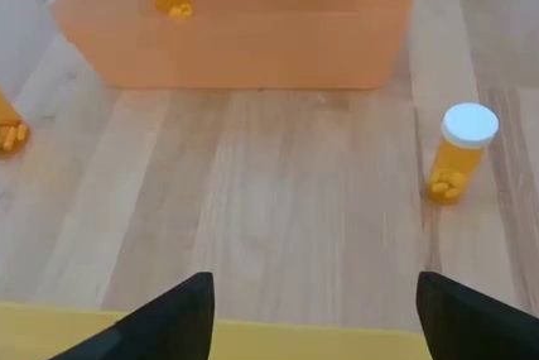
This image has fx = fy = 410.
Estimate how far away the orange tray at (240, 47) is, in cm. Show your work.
True size: about 23.9 cm
Edges: (68, 39), (403, 39)
Size in the image = 403 - 68 = 335 px
Distance from the camera = focal length * true size / size in the image = 410 * 23.9 / 335 = 29.3 cm
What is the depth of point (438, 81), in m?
0.307
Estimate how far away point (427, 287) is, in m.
0.101
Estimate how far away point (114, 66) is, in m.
0.314
